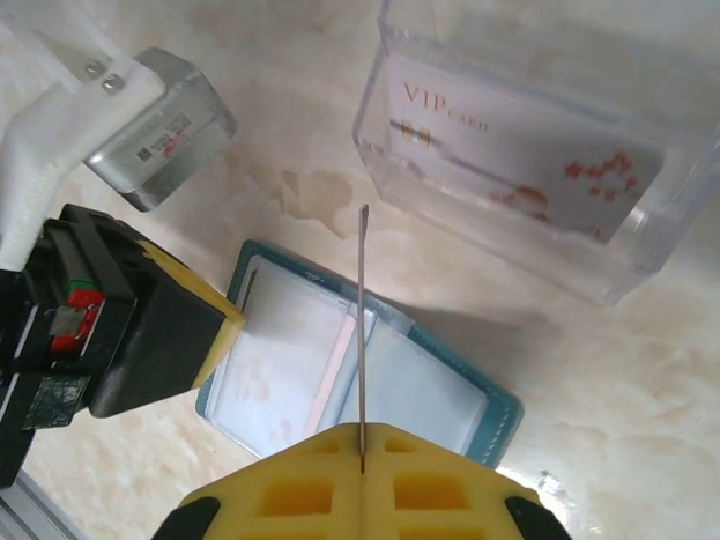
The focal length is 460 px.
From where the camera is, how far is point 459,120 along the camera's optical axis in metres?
0.146

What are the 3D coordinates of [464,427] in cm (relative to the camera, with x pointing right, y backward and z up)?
(4.3, -18.7, -6.5)

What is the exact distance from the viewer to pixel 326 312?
0.680 feet

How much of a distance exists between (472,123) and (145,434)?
0.846 feet

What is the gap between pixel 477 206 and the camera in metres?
0.186

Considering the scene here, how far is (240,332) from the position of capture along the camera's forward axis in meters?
0.228

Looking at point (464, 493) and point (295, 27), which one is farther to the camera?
point (295, 27)

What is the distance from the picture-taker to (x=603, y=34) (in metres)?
0.163

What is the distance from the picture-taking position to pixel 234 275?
23.4 centimetres

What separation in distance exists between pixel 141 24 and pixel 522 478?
301 millimetres

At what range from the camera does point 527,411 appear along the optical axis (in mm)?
183

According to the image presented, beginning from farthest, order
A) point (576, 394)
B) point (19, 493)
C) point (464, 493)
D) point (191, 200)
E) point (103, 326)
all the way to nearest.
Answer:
point (19, 493) → point (191, 200) → point (576, 394) → point (103, 326) → point (464, 493)

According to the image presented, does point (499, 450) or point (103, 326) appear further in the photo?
point (499, 450)

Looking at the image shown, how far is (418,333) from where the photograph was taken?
0.630 feet

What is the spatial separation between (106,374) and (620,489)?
19.4cm

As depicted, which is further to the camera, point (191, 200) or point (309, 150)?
point (191, 200)

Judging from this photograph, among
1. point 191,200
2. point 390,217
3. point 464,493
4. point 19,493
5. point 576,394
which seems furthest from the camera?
point 19,493

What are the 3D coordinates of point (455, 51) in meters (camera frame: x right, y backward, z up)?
(0.039, -0.185, 0.089)

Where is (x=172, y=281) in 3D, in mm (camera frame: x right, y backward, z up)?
(-67, -162, -4)

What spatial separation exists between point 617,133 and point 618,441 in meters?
0.117

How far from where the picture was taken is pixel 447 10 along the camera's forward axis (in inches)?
7.31

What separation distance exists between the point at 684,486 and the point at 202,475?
234mm

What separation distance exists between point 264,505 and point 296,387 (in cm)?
15.2
